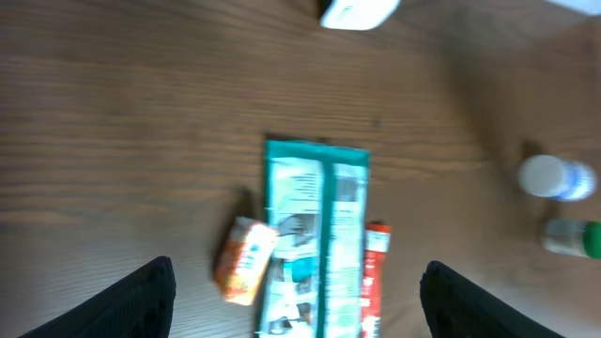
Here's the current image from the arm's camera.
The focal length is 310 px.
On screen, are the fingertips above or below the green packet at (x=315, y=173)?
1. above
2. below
2
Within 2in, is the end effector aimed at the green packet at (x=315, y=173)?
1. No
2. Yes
1
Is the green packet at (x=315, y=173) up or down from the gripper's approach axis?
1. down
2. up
1
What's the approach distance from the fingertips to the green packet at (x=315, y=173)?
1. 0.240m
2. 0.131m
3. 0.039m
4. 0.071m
1
